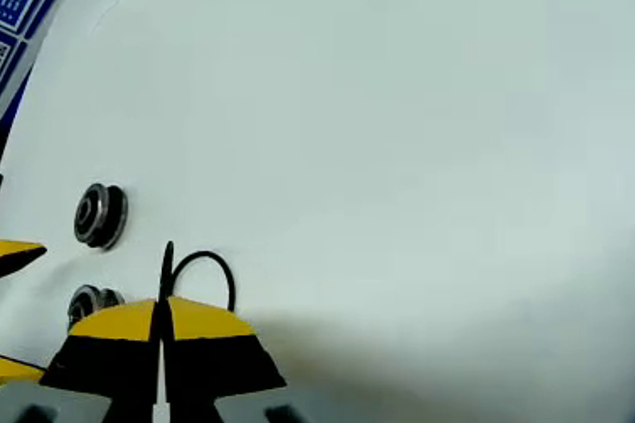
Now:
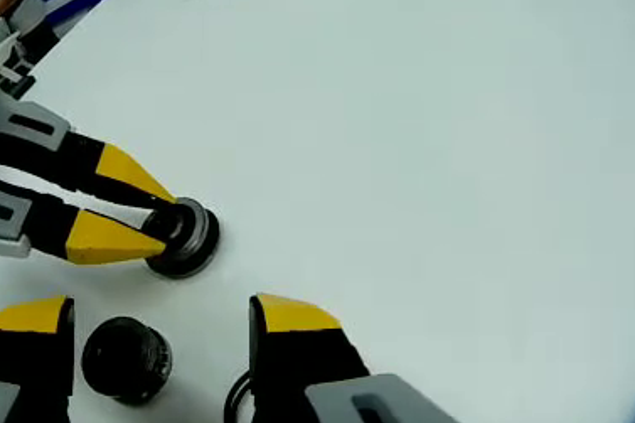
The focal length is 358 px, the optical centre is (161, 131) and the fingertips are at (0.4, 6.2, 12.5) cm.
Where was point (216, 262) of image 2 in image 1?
[127, 231]
